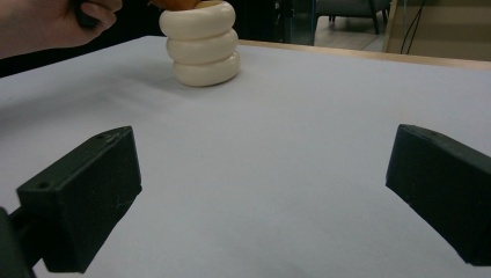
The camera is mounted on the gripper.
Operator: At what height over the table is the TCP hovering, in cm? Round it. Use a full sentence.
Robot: To bring its tips level with the table, the hand must descend 7cm.
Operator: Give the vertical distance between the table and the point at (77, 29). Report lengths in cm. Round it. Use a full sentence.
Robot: Relative to the table, the height of the point at (77, 29) is 9cm.
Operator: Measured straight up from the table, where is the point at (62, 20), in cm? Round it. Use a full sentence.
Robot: The point at (62, 20) is 11cm above the table.
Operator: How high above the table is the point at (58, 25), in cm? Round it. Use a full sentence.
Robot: The point at (58, 25) is 10cm above the table.
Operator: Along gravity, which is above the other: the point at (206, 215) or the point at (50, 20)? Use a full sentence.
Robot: The one that's higher is the point at (50, 20).
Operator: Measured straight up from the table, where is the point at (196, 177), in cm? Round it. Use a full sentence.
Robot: Measured up from the table, the point at (196, 177) is at 0cm.
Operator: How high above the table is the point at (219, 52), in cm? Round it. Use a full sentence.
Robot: Measured up from the table, the point at (219, 52) is at 5cm.
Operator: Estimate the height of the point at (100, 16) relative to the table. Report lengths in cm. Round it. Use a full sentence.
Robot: Relative to the table, the height of the point at (100, 16) is 10cm.
